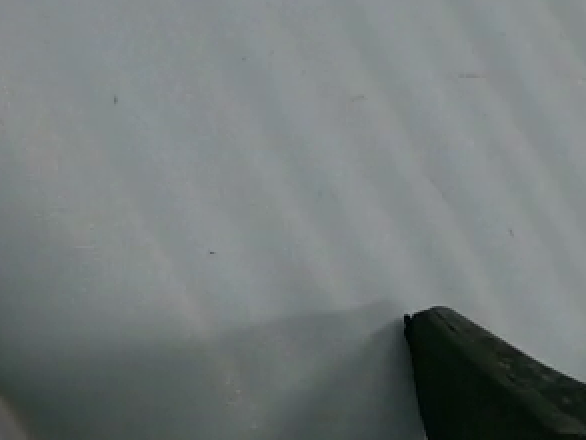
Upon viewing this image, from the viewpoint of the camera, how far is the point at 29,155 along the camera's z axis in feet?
0.431

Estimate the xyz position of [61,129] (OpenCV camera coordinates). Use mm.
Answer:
(-41, -16, 134)

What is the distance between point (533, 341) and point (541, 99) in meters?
0.054

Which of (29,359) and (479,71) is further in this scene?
(479,71)

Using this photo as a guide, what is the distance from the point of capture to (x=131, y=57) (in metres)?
0.143

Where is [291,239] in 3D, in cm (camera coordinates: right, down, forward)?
(-0.1, 0.3, 14.5)

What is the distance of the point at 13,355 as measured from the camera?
128 mm

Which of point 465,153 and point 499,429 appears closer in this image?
point 499,429

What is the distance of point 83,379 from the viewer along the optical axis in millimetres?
129

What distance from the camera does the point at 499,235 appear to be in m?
0.163

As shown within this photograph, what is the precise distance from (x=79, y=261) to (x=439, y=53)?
0.089 metres

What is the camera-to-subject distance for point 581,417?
0.311ft

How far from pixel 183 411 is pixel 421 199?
6.3cm

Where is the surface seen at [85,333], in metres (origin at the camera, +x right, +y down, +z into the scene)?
(-0.035, 0.019, 0.129)

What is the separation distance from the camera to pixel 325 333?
0.143m

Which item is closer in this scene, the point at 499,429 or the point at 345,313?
the point at 499,429

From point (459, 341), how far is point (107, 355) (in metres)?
0.058

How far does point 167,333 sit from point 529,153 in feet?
0.290

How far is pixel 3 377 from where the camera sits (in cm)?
12.8

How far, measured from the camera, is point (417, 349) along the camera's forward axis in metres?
0.150

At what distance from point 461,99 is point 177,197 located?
6.7 cm
